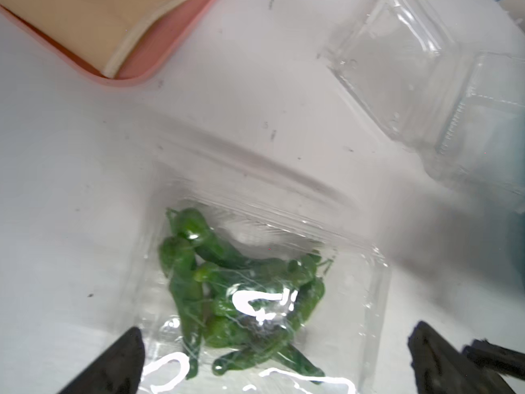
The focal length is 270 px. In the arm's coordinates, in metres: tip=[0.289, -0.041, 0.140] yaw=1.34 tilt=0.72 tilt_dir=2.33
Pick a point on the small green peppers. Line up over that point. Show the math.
Small green peppers: at (218, 283)
Spot straight below the gripper: (213, 285)
Offset right in the picture ≈ 0.003 m
Offset up in the picture ≈ 0.000 m
Picture right, in the arm's axes = (cos(yaw), sin(yaw)) = (cos(1.34), sin(1.34)) = (0.229, 0.973)
Picture up, in the arm's axes = (-sin(yaw), cos(yaw)) = (-0.973, 0.229)
Move = offset right × picture right + offset up × picture up = 0.003 × (0.229, 0.973) + 0.000 × (-0.973, 0.229) = (0.001, 0.003) m
Goal = tip + move = (0.289, -0.041) + (0.001, 0.003) = (0.290, -0.038) m
Length of the move = √(0.001² + 0.003²) = 0.003 m
Already lined up (within 0.02 m)? 0.003 < 0.02, so yes
